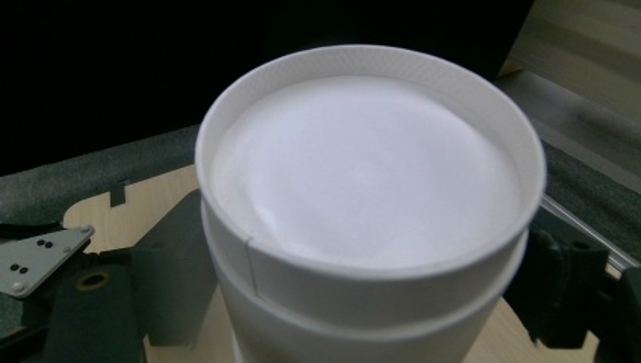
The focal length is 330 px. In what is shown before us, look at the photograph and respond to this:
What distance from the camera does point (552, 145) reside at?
167.1 cm

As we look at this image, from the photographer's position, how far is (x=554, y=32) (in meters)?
1.350

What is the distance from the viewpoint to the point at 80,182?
1.440m

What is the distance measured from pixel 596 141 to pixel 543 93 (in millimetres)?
419

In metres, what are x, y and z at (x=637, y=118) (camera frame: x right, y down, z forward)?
(1.180, -0.231, 1.216)

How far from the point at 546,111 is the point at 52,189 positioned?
7.989 feet

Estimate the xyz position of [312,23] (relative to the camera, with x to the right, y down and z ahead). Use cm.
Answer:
(-2.4, -48.3, 100.5)

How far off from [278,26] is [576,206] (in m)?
1.441

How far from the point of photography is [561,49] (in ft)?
4.431

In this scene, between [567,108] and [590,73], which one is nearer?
[590,73]

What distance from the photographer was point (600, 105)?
1300mm

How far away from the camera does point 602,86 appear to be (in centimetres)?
127.2

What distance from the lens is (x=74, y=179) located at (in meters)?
1.454

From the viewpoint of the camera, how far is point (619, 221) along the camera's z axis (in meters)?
1.364

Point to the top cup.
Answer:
[363,182]

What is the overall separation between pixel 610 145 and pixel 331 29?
148.5 centimetres

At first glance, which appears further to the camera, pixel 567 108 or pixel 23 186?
pixel 567 108
